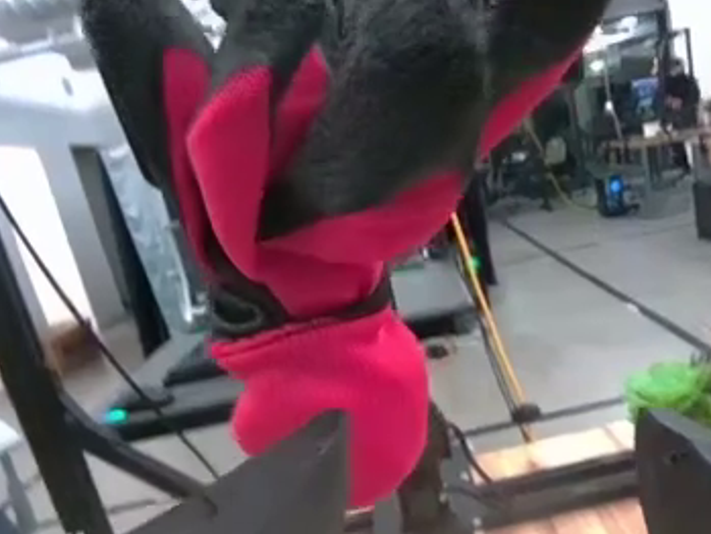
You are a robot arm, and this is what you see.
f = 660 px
<question>Are the gripper and the glove @ x=310, y=131 aligned to within 1.7 inches?</question>
<answer>no</answer>
<question>Report the distance the glove @ x=310, y=131 lies ahead of the fingertips along the gripper's heading. I need it in inches. Digits only.</question>
<answer>1.5</answer>
